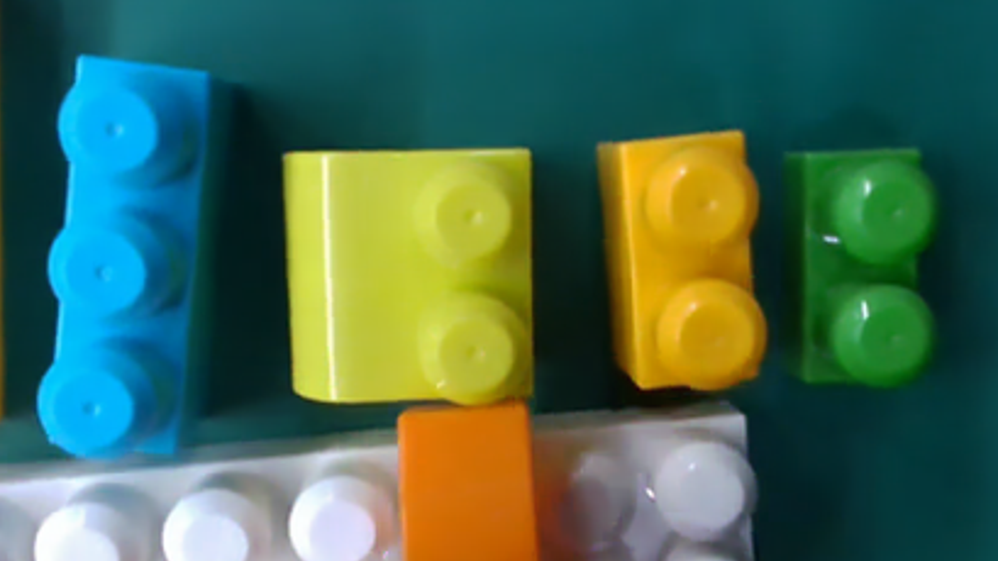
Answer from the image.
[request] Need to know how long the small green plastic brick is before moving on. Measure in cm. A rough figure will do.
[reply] 6 cm
